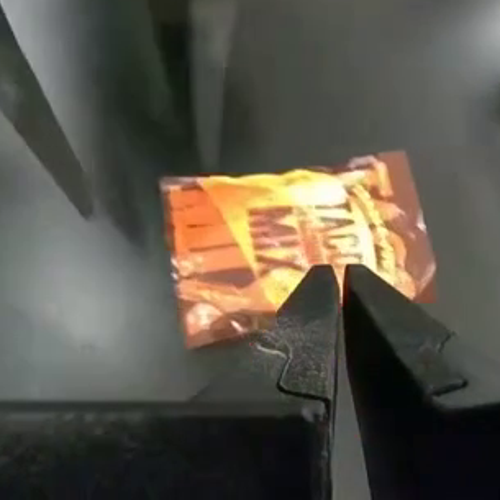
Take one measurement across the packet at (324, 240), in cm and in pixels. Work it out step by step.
Actual size: about 12.4 cm
Edge pixels: (170, 265), (423, 224)
Apparent size = sqrt((423 - 170)^2 + (265 - 224)^2) = 256 px
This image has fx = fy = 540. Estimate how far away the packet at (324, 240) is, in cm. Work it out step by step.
Depth = focal length * actual size / apparent size = 540 * 12.4 / 256 = 26.2 cm
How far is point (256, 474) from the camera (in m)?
0.04
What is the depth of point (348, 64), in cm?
29.0
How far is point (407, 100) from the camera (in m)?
0.29
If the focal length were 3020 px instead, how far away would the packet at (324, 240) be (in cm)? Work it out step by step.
Depth = focal length * actual size / apparent size = 3020 * 12.4 / 256 = 146.3 cm
